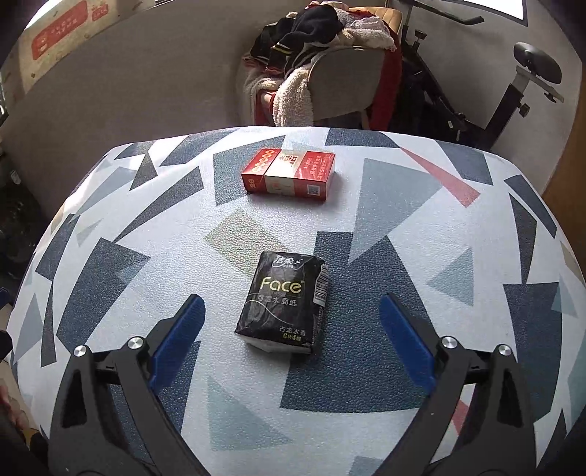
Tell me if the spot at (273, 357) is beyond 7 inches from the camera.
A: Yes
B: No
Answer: B
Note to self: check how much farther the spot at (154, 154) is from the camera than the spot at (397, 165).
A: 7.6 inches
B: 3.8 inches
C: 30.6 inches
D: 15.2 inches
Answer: B
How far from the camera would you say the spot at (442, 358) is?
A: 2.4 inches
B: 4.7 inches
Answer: A
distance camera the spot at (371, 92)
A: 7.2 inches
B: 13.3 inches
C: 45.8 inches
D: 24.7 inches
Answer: D
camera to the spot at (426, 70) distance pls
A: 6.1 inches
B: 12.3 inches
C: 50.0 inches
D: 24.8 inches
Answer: D
